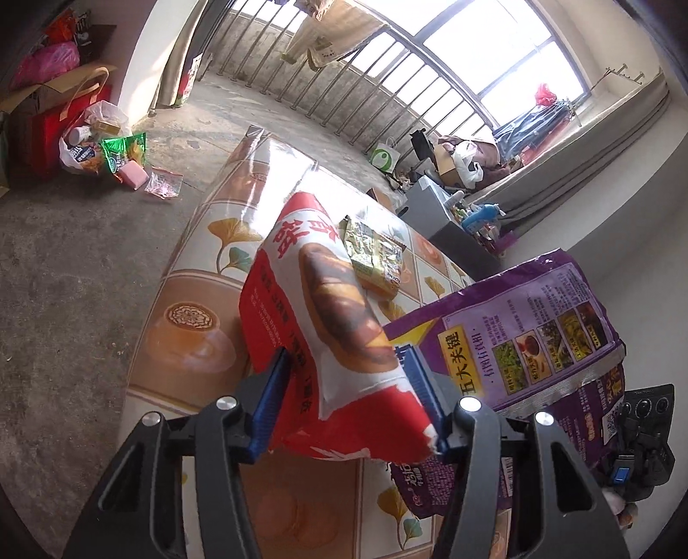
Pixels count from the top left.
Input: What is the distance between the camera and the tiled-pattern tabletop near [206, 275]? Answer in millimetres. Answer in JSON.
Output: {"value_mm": 185}
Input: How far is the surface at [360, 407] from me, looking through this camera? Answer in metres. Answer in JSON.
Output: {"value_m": 0.076}
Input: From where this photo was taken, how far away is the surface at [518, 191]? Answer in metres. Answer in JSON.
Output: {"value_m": 1.206}
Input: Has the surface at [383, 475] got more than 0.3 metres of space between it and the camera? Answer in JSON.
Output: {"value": false}
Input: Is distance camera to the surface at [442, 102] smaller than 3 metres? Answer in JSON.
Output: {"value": true}
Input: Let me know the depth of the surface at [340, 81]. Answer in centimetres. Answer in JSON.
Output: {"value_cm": 160.8}
